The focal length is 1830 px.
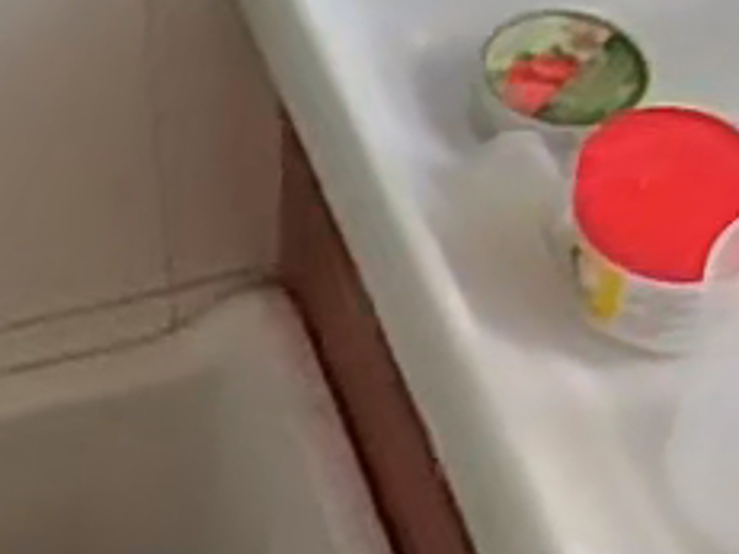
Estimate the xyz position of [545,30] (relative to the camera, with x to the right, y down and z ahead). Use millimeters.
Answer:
(82, -115, 847)

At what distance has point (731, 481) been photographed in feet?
2.286

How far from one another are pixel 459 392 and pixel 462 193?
0.435 ft

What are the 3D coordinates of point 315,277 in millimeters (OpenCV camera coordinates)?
(-32, 0, 1062)

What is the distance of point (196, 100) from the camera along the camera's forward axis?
978 mm

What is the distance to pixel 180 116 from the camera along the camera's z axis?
3.241 ft

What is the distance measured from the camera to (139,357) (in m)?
1.124

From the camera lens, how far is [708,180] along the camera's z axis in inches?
28.44

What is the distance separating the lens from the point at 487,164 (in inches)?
31.96

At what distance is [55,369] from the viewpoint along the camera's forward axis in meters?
1.116

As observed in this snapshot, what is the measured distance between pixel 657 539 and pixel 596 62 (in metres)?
0.243

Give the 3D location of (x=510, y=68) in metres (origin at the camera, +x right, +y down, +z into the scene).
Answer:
(0.065, -0.095, 0.835)

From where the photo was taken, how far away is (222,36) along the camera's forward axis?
941 millimetres

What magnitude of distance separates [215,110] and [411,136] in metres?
0.206

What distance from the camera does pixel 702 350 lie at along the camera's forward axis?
71.9 cm

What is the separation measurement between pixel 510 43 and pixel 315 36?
100 mm
